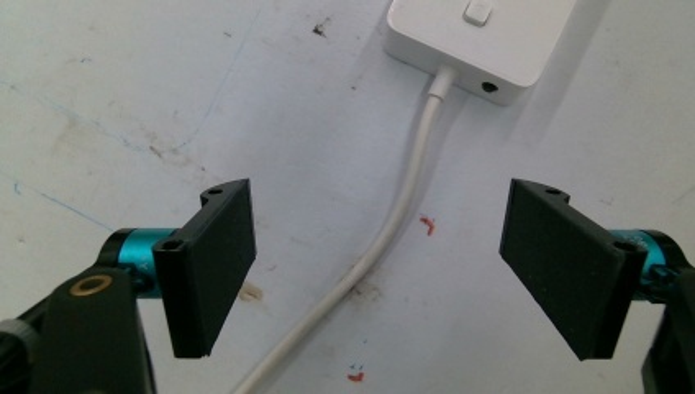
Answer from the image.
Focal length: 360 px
The distance between the camera and the spot at pixel (308, 171) comes out to 21.3 cm.
The real-world distance between the spot at pixel (122, 20) and the spot at pixel (346, 66) is approximately 15.2 cm.
For the spot at pixel (149, 251) versus the spot at pixel (346, 66), closer to the camera is the spot at pixel (149, 251).
The distance from the camera to the spot at pixel (87, 86) is 22.7 cm.
The spot at pixel (263, 73) lies at roughly 22.0 cm from the camera.
The spot at pixel (323, 194) appears at a camera distance of 21.1 cm.
The spot at pixel (122, 20) is at a depth of 23.0 cm.
